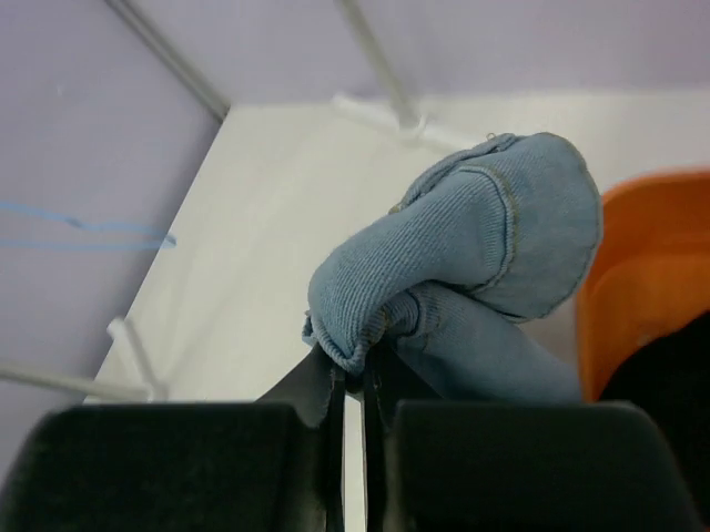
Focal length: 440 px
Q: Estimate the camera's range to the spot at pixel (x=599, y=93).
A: ~0.624 m
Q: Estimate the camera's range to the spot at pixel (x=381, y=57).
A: ~0.584 m
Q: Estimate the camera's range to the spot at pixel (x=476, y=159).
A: ~0.141 m
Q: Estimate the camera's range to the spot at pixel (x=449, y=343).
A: ~0.133 m
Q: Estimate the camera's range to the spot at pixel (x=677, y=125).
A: ~0.563 m
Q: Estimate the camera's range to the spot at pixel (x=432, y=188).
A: ~0.134 m
